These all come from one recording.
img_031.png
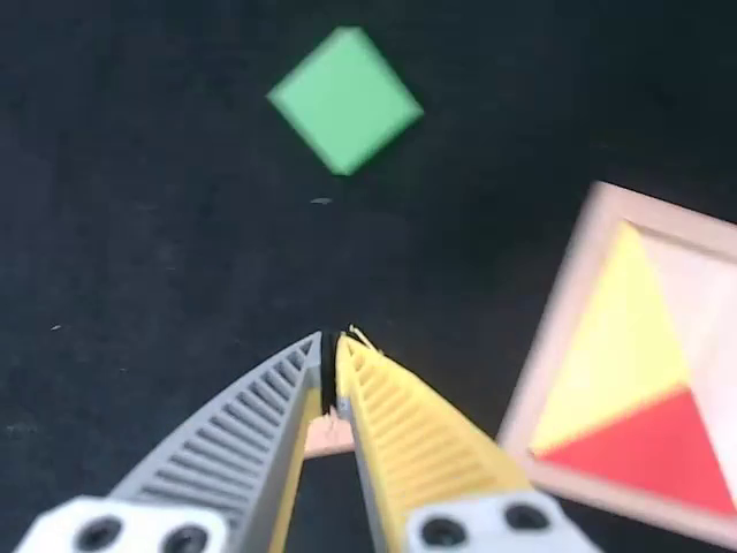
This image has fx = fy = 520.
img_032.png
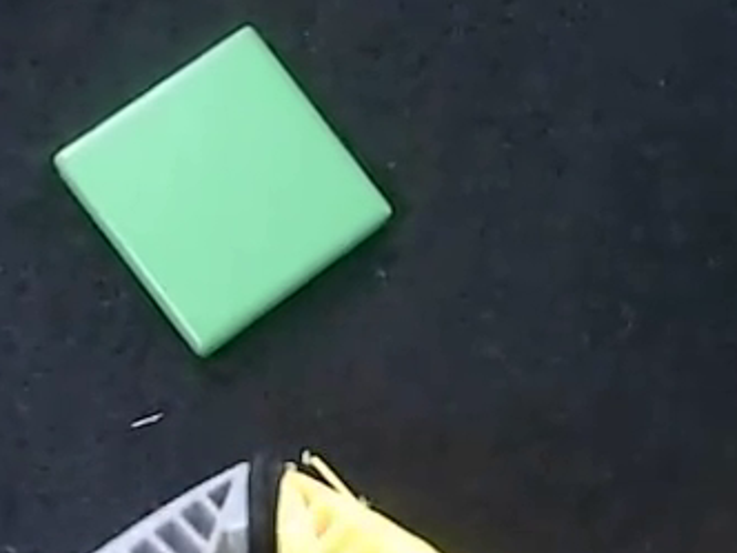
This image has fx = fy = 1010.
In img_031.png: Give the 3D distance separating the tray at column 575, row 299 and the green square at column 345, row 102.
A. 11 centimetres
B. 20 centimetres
A. 11 centimetres
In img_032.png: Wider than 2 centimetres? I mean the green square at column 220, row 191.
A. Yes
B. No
A. Yes
